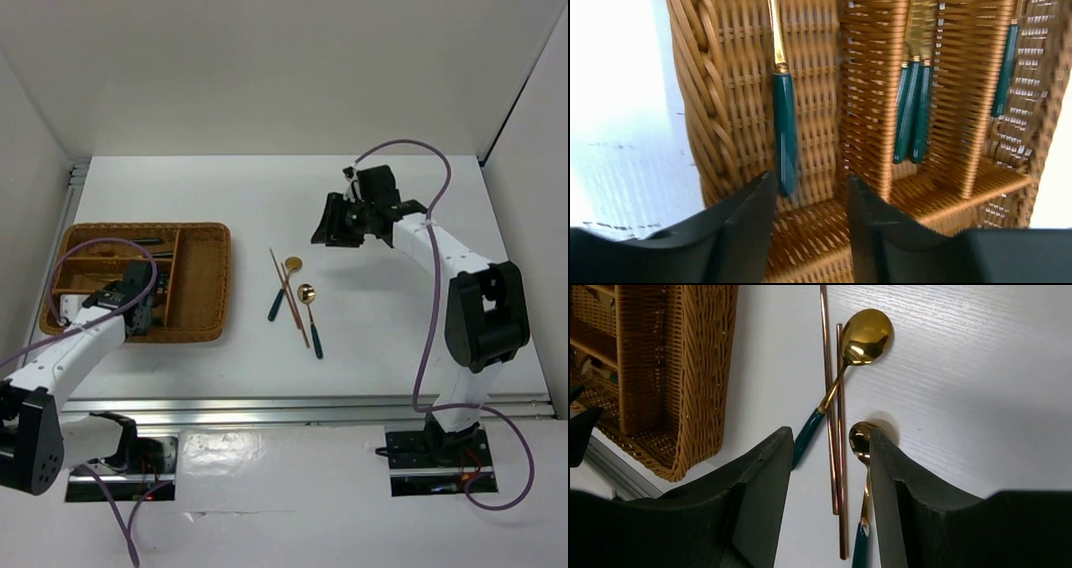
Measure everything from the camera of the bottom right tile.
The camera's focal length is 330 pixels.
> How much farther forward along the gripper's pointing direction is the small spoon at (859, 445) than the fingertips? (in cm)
5.9 cm.
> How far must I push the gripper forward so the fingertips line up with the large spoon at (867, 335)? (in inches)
4.7 in.
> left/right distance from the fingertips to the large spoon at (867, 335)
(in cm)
2.4 cm to the right.
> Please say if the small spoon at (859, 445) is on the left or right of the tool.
Right.
